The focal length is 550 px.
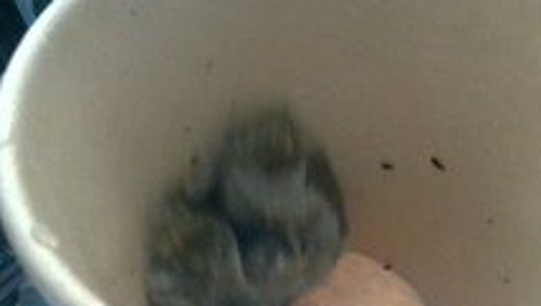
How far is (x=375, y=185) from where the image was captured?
0.447 ft

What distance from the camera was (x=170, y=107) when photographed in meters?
0.10

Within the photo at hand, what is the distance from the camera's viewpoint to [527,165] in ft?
0.30

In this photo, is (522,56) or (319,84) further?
(319,84)

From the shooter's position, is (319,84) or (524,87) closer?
(524,87)

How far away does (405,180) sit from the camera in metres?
0.13

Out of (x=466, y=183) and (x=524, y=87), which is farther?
(x=466, y=183)

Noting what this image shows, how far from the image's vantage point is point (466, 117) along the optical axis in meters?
0.10

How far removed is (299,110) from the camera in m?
0.12

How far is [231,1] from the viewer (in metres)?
0.10

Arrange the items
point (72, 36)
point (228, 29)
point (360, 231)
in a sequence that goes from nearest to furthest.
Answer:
point (72, 36)
point (228, 29)
point (360, 231)

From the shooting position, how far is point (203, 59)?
0.334 ft

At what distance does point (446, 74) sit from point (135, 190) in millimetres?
60

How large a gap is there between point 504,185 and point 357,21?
1.57 inches

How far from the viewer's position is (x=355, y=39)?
107 millimetres

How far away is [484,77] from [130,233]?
0.221ft

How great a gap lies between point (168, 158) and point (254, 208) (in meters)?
0.02

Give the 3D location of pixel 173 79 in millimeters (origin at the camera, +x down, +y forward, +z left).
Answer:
(-13, 98, 17)

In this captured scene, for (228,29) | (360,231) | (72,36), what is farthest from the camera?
(360,231)

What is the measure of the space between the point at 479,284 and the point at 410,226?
2.7 cm

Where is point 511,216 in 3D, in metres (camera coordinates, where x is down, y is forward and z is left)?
(0.011, 0.097, -0.043)

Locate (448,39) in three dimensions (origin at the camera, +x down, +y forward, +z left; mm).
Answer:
(-20, 97, -31)

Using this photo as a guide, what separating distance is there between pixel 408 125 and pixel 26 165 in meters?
0.08
